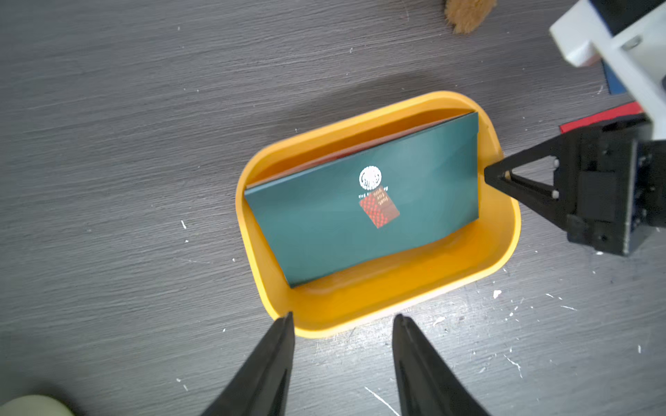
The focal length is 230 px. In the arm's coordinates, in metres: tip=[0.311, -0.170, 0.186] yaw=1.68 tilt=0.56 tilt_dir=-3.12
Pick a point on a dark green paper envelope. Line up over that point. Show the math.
Dark green paper envelope: at (324, 231)
Going straight down, the gripper lands at: (330, 269)
Offset right in the picture ≈ -0.006 m
Offset up in the picture ≈ 0.036 m
Picture right, in the arm's axes = (cos(yaw), sin(yaw)) = (cos(1.68), sin(1.68)) = (-0.109, 0.994)
Picture up, in the arm's axes = (-sin(yaw), cos(yaw)) = (-0.994, -0.109)
Move = offset right × picture right + offset up × picture up = -0.006 × (-0.109, 0.994) + 0.036 × (-0.994, -0.109) = (-0.035, -0.010) m
Target = tip + move = (0.311, -0.170) + (-0.035, -0.010) = (0.276, -0.180) m
Length of the move = √((-0.035)² + (-0.010)²) = 0.036 m
Lined up before moving (within 0.02 m)? 0.036 ≥ 0.02, so no
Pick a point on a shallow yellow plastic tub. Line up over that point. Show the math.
Shallow yellow plastic tub: at (378, 299)
Going straight down, the gripper lands at: (330, 269)
Offset right in the picture ≈ 0.044 m
Offset up in the picture ≈ -0.025 m
Picture right, in the arm's axes = (cos(yaw), sin(yaw)) = (cos(1.68), sin(1.68)) = (-0.109, 0.994)
Picture up, in the arm's axes = (-sin(yaw), cos(yaw)) = (-0.994, -0.109)
Move = offset right × picture right + offset up × picture up = 0.044 × (-0.109, 0.994) + (-0.025) × (-0.994, -0.109) = (0.020, 0.046) m
Target = tip + move = (0.311, -0.170) + (0.020, 0.046) = (0.331, -0.124) m
Length of the move = √(0.020² + 0.046²) = 0.050 m
Lined up before moving (within 0.02 m)? 0.050 ≥ 0.02, so no
